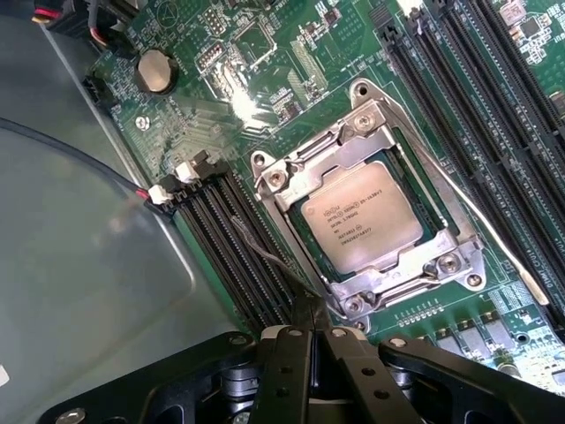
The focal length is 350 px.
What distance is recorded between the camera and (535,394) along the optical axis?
7.5 cm

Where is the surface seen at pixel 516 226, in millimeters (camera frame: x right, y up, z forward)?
(93, -4, 136)

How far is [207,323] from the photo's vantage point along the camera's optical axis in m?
0.181

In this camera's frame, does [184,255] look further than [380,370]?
Yes

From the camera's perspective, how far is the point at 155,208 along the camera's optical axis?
0.591ft

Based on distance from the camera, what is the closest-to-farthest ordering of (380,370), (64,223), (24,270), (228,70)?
(380,370) < (24,270) < (64,223) < (228,70)

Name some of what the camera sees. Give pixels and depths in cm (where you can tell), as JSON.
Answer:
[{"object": "socket", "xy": [371, 118], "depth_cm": 14.1}, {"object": "cpu", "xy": [365, 216], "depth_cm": 15.0}, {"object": "board", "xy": [220, 105], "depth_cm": 17.0}, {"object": "thin wire lever", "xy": [527, 279]}]

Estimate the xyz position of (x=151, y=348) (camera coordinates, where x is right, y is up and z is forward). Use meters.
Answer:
(-0.056, -0.057, 0.147)

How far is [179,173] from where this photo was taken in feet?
0.536

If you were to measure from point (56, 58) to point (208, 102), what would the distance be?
0.088m

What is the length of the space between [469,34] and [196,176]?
0.414 feet

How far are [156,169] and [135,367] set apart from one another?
10.1 cm

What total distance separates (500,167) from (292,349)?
0.105 m

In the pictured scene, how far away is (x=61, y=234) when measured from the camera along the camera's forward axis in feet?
0.453

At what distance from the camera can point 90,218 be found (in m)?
0.153

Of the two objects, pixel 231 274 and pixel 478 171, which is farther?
pixel 231 274

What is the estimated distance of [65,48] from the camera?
0.188 m

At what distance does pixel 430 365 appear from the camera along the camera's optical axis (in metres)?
0.090
